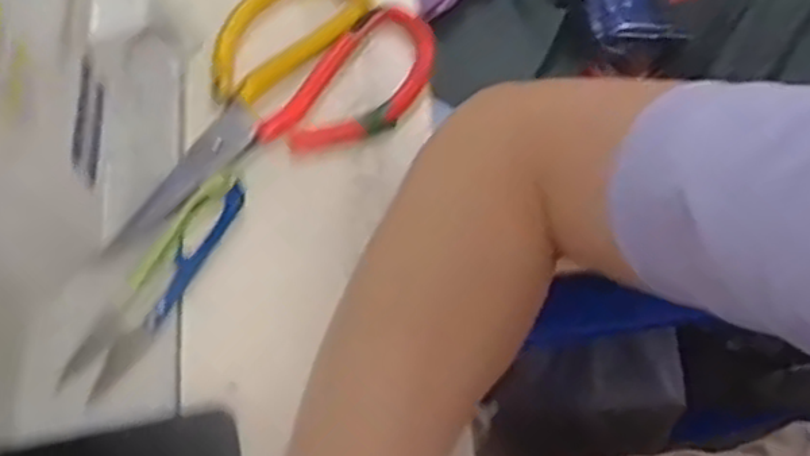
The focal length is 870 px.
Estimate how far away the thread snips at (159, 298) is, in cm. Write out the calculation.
Endpoints: (242, 182), (86, 402)
True size ~ 12.2 cm
Size in pixels = sqrt((242 - 86)**2 + (402 - 182)**2) = 270 px
Depth = focal length * true size / size in pixels = 870 * 12.2 / 270 = 39.3 cm
